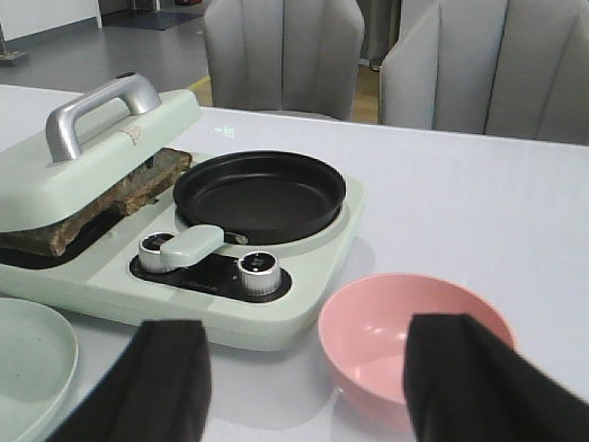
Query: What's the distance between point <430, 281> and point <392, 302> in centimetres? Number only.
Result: 3.4
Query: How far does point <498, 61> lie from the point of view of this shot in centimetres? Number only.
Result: 124.8
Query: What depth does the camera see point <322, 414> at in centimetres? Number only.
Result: 39.8
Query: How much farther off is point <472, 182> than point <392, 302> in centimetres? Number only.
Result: 28.0
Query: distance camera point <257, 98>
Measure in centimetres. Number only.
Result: 182.6
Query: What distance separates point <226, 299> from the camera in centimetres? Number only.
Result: 41.2
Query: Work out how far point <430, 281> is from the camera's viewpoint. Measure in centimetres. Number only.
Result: 43.6
